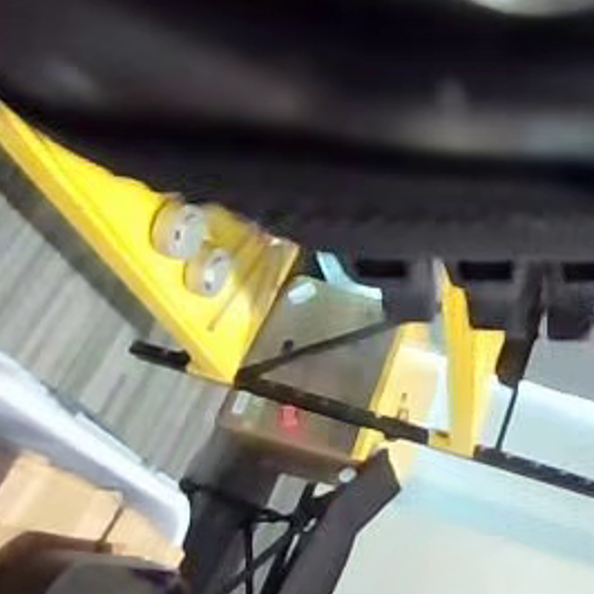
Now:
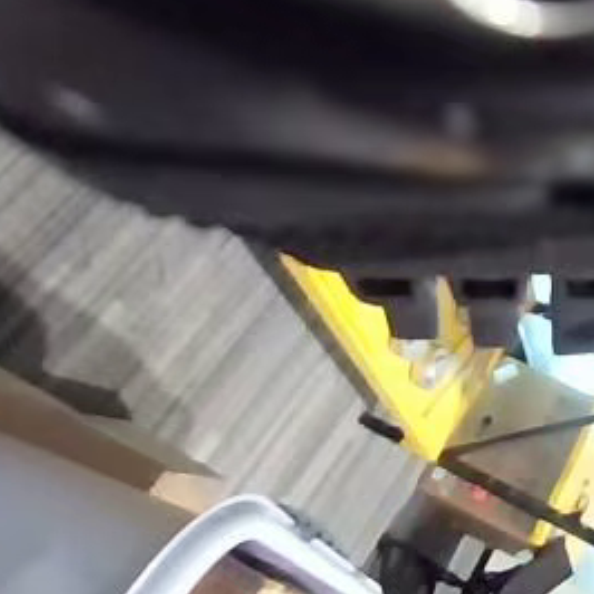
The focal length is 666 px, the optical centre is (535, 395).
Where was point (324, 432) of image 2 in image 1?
[88, 367]
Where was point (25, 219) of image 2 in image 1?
out of view
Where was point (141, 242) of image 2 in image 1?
out of view
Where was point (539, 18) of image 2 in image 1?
moved
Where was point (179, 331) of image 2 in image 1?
out of view
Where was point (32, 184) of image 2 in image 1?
out of view
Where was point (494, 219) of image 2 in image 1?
on the gripper
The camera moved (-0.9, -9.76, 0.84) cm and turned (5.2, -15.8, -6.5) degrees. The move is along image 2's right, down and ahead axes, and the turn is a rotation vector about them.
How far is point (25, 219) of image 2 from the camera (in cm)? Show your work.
Same point in image 1: out of view, so can't triangulate
Depth ≈ 77.4 cm
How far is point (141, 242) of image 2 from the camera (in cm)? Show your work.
Same point in image 1: out of view, so can't triangulate
Depth ≈ 92.0 cm
